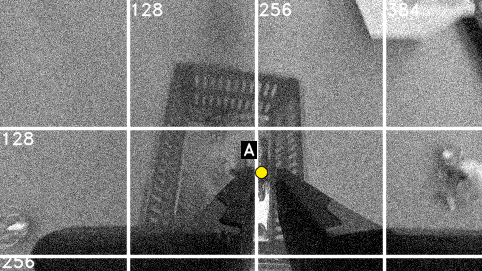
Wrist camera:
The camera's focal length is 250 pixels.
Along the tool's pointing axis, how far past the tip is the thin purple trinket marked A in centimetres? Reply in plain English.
To be level with the thin purple trinket marked A, the gripper must still advance 10.7 cm.
